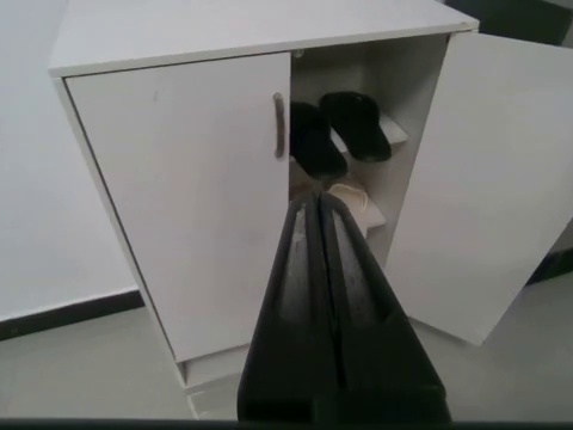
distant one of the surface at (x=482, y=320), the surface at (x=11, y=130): surface at (x=482, y=320)
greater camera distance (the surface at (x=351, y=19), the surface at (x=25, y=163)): surface at (x=25, y=163)
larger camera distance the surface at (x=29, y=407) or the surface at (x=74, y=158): surface at (x=29, y=407)
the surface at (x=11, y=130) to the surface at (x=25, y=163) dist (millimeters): 65
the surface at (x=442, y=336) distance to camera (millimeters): 1017
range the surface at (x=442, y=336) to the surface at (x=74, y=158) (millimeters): 946
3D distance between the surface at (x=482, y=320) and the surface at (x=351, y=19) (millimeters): 623
